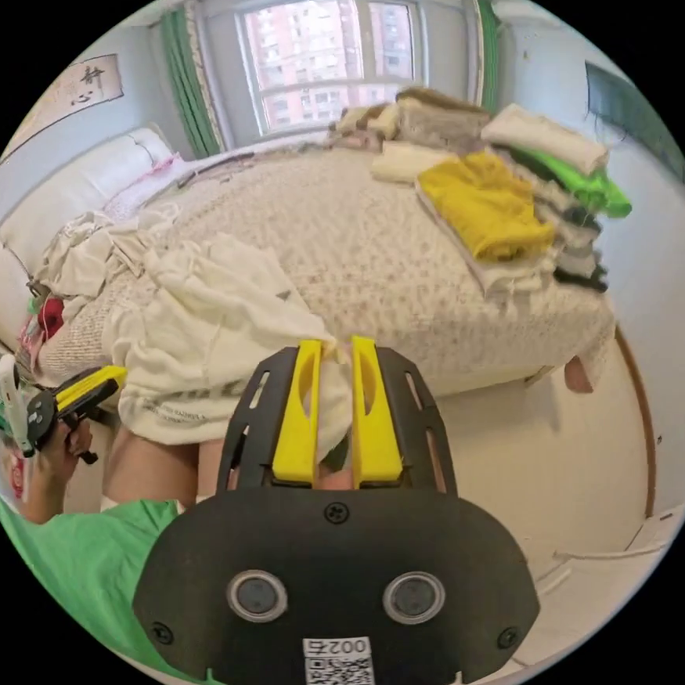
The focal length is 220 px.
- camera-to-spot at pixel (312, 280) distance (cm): 34.1
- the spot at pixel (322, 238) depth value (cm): 40.2
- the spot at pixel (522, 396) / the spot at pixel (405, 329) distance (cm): 93.7
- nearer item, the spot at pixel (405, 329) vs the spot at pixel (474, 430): spot at pixel (405, 329)
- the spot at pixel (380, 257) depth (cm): 36.1
